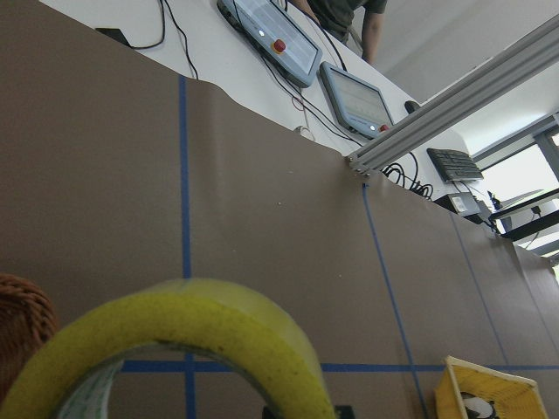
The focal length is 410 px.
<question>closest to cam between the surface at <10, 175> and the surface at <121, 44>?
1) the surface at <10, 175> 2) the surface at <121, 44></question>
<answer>1) the surface at <10, 175></answer>
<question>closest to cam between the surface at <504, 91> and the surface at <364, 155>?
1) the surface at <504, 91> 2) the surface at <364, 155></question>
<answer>1) the surface at <504, 91></answer>
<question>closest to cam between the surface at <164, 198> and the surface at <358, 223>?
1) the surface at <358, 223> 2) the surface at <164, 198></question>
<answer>2) the surface at <164, 198></answer>
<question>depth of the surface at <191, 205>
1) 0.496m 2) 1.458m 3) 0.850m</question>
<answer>1) 0.496m</answer>
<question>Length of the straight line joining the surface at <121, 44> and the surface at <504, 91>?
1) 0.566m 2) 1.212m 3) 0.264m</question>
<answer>1) 0.566m</answer>
